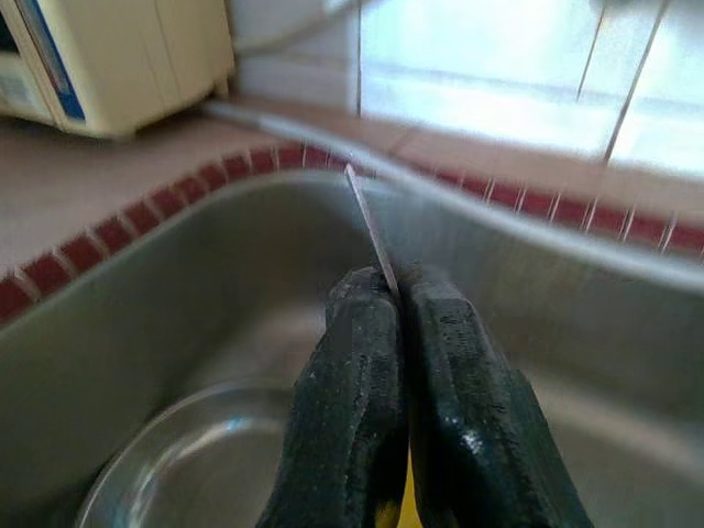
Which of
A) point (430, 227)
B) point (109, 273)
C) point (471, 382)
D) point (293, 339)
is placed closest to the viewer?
point (471, 382)

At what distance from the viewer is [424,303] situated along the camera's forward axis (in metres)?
0.074

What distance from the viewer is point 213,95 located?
0.387 metres

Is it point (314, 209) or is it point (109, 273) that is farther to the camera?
point (314, 209)

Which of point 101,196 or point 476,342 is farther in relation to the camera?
point 101,196

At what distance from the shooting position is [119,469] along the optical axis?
0.265 m

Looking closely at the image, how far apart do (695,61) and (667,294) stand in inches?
5.56

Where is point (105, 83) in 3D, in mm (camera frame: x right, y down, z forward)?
(-153, -108, 272)

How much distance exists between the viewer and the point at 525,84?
306mm

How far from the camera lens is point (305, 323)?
36.5cm

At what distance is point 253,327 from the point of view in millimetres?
352

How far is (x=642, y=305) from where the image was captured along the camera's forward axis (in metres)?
0.252

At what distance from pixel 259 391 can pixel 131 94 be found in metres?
0.222

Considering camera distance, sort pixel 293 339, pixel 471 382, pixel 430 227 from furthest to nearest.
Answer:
pixel 293 339, pixel 430 227, pixel 471 382

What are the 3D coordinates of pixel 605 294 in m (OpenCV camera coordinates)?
(0.151, 0.022, 0.260)

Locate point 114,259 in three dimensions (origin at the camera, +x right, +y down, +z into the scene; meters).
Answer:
(-0.131, 0.001, 0.243)

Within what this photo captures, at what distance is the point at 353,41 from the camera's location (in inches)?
13.48

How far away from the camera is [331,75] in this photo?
0.365 metres

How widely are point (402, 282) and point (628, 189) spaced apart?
0.265 metres

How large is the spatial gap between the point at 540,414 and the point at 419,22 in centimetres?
31.9

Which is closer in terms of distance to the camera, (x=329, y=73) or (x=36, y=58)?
(x=36, y=58)

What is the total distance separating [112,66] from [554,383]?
365 millimetres

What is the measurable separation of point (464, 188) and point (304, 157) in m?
0.116
